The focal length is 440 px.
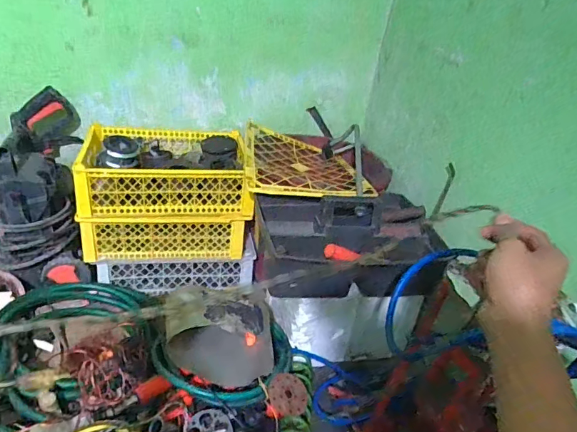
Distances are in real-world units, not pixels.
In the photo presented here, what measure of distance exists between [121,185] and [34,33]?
18.07 inches

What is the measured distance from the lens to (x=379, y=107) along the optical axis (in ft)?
4.146

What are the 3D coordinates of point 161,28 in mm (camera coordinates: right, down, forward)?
(-332, -490, 1141)

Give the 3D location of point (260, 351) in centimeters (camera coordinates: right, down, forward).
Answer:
(-6.3, 30.2, 98.5)

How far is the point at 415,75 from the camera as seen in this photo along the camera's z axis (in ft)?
3.678

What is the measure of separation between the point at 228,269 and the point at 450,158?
638mm

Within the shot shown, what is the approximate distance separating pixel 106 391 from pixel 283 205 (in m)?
0.515

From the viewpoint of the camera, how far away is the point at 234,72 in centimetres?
123.1

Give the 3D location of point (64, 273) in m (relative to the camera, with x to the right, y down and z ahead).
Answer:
(-0.572, 0.147, 1.114)

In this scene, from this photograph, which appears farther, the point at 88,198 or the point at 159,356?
the point at 88,198

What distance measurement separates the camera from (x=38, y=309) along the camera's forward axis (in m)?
1.039

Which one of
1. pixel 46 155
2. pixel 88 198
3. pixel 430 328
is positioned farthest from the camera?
pixel 46 155

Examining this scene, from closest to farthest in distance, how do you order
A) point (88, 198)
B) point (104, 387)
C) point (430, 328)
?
point (430, 328), point (104, 387), point (88, 198)

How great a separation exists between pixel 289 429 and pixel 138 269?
1.872ft

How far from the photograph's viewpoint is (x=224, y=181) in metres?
1.070

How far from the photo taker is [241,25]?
1.160 m

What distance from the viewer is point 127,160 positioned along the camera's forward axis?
3.783ft

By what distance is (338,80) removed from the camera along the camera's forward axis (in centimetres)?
127.1

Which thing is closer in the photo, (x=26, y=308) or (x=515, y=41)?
(x=515, y=41)

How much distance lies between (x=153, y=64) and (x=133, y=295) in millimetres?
625

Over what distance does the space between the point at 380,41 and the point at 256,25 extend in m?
0.341

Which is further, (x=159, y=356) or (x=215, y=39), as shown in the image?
(x=215, y=39)

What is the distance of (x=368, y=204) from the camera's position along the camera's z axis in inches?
36.85
